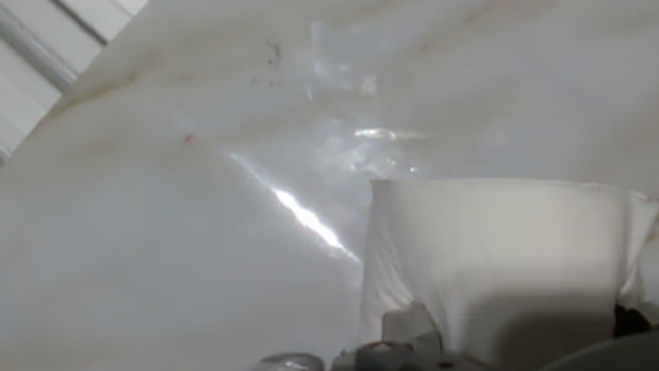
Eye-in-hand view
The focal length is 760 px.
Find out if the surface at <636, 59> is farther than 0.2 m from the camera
Yes
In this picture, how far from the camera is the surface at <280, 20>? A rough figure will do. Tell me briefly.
Around 0.33 m.
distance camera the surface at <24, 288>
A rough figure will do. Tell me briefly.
Roughly 0.33 m from the viewpoint.
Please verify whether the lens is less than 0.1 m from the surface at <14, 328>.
No
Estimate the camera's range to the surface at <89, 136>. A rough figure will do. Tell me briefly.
About 0.34 m.
